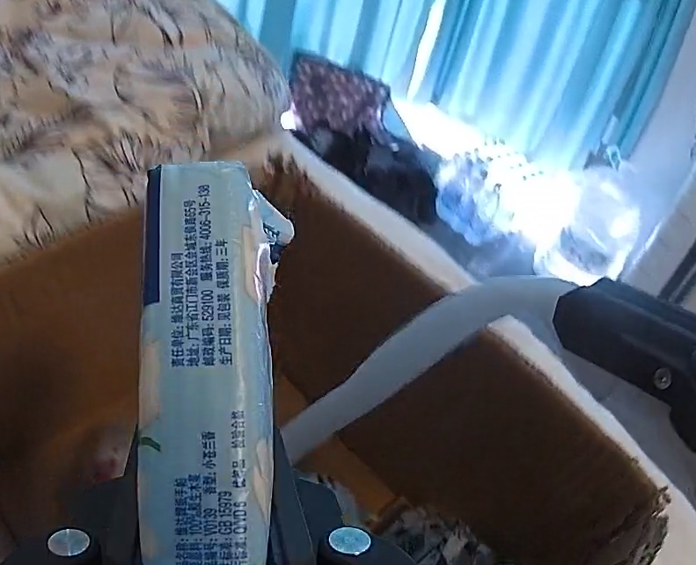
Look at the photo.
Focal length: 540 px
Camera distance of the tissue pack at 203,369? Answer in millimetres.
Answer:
75 mm.
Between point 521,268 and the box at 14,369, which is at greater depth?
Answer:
Point 521,268.
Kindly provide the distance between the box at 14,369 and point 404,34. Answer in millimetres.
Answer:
2044 mm.
